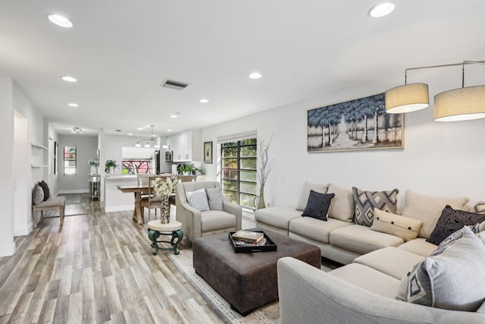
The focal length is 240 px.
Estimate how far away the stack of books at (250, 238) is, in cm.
254.9
